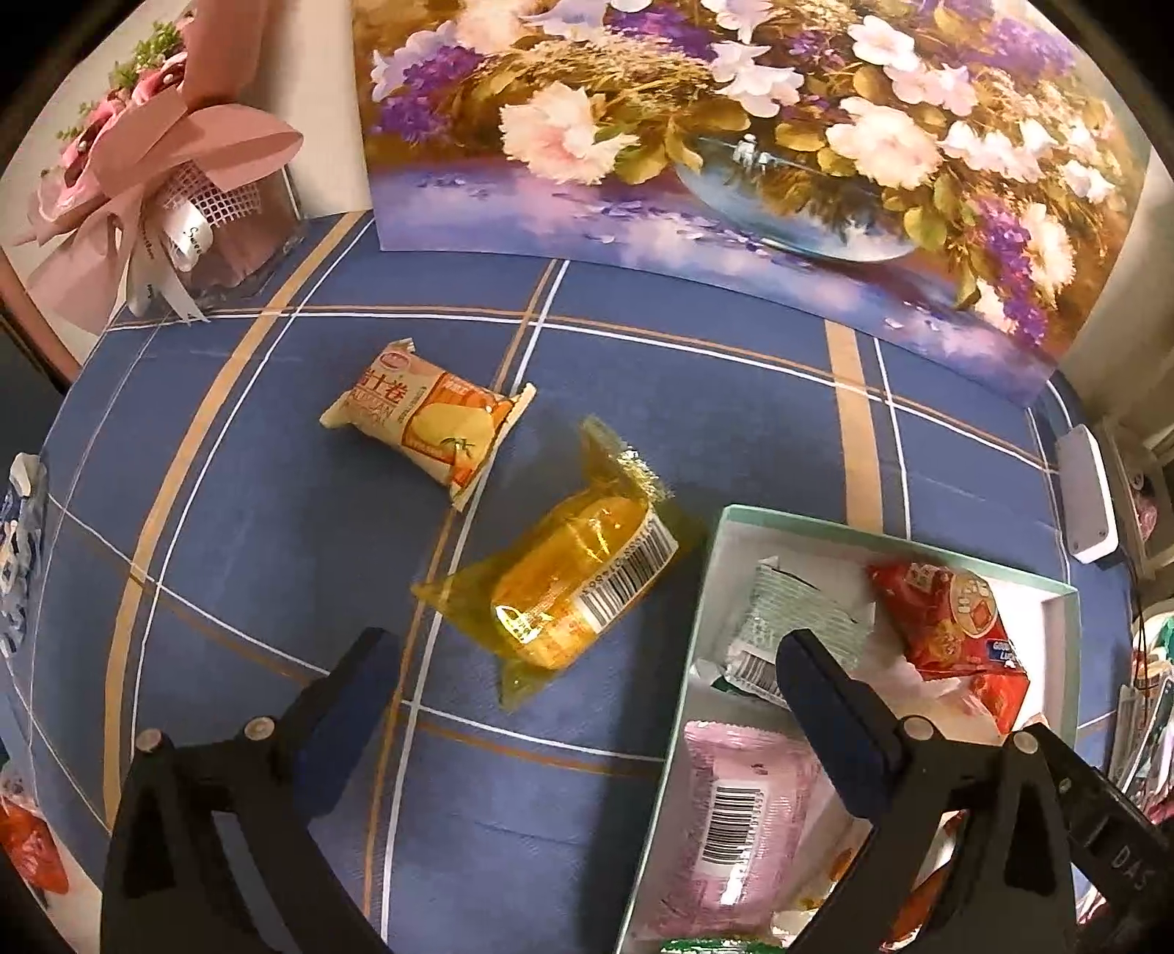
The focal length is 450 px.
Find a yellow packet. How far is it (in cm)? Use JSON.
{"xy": [544, 597], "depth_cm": 15.6}
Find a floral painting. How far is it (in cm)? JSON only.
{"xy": [682, 127], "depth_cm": 19.3}
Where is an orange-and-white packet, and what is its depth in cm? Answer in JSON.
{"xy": [446, 422], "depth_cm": 19.4}
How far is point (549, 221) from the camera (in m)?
0.266
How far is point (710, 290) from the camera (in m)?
0.280
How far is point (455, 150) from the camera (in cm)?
22.6
